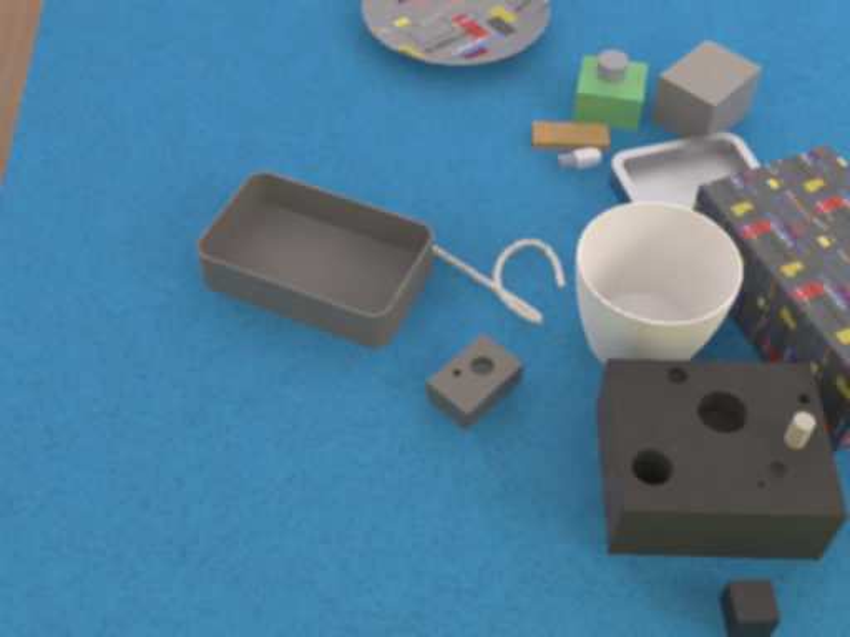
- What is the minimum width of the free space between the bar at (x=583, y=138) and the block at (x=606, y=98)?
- roughly 0.6 cm
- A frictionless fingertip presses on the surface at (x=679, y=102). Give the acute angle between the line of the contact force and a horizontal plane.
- roughly 0 degrees
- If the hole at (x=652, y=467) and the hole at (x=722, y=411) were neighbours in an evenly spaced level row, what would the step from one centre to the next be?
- roughly 6.9 cm
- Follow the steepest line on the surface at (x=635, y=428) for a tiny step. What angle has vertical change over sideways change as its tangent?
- roughly 0 degrees
